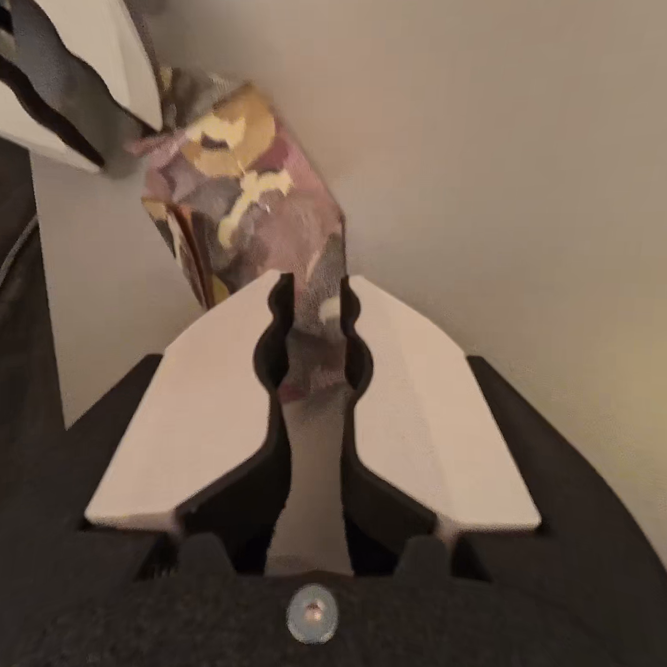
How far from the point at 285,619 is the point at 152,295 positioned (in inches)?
6.43

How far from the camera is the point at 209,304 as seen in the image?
0.579 feet

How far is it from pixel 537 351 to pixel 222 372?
103mm

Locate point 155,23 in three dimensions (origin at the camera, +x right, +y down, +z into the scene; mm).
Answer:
(-81, -140, 185)

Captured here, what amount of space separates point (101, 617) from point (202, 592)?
0.011 metres

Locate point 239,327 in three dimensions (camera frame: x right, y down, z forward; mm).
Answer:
(-23, -2, 100)

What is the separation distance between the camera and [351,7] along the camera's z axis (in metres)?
0.158

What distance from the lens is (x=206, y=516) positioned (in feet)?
0.212

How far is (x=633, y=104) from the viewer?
13.3 centimetres

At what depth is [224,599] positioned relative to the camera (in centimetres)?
5.1

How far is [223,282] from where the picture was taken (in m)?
0.176

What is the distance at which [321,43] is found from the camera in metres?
0.162

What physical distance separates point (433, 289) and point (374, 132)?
0.062 m

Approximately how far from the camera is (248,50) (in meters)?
0.172

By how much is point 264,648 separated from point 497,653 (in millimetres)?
25

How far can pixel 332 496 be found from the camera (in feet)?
0.535

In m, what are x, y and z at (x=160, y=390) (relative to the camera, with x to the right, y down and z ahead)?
(-0.034, 0.011, 0.082)
